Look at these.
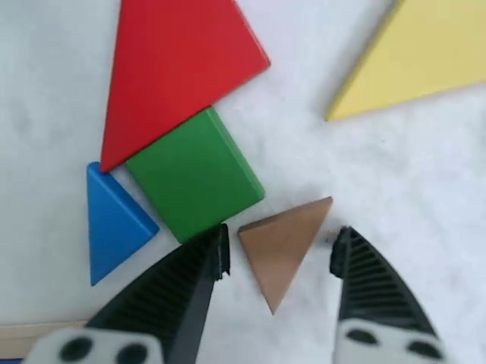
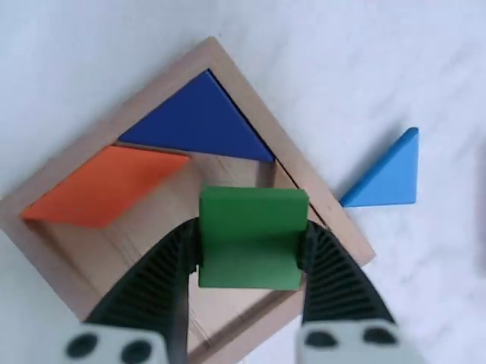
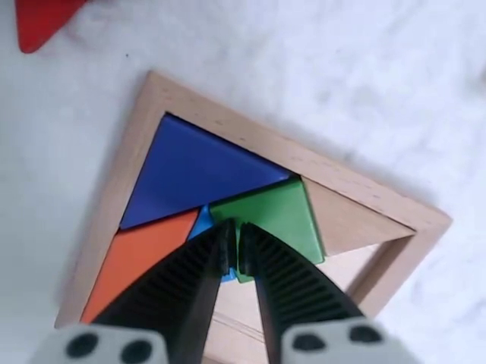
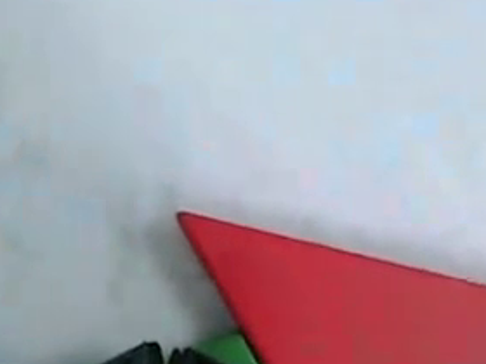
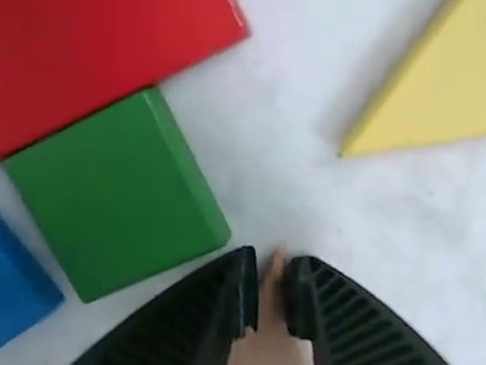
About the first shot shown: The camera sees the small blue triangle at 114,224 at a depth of 130 millimeters.
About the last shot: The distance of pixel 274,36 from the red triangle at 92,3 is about 37 millimeters.
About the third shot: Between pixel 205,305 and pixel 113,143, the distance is 71 millimeters.
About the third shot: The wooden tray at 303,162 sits 125 millimeters from the camera.
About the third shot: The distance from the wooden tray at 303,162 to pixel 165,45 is 64 millimeters.
